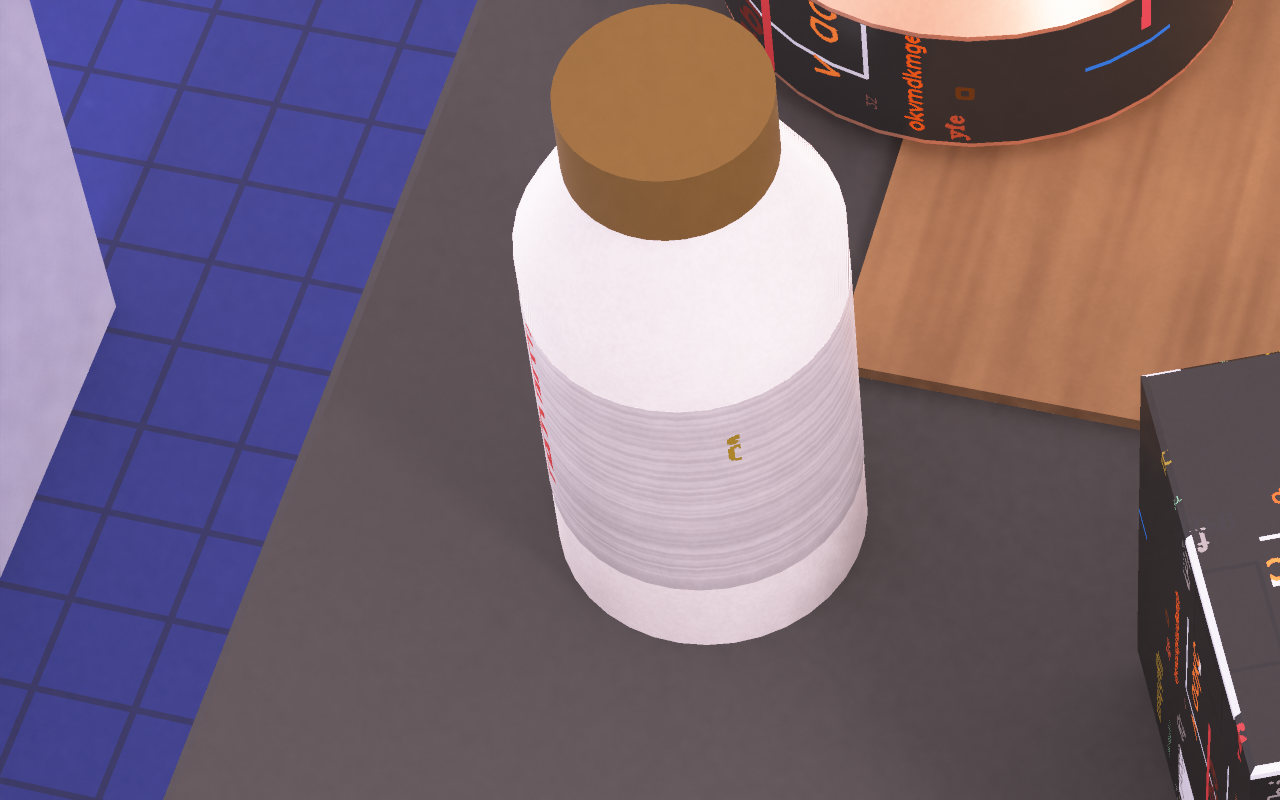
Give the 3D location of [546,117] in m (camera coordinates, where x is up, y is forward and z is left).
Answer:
(0.045, 0.773, 0.015)

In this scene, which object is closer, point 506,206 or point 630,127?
point 630,127

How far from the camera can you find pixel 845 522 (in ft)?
2.328

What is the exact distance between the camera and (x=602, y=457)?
2.235 ft

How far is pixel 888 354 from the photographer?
0.739 metres

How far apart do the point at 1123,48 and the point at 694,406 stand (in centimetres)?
11.7

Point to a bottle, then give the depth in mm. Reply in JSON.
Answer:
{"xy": [691, 334], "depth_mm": 655}

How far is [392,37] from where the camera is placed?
1754 millimetres

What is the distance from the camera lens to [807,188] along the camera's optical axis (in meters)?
0.661

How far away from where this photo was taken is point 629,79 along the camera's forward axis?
2.121 feet

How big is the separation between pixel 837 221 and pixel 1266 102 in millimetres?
120

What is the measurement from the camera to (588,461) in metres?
0.685

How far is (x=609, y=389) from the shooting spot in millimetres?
665

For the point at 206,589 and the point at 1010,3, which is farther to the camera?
the point at 206,589

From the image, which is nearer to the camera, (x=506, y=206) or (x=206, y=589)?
(x=506, y=206)

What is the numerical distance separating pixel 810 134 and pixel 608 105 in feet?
0.417

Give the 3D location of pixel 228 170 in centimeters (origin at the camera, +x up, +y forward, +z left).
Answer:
(8.1, 172.5, 14.6)

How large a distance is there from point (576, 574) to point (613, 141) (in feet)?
0.329
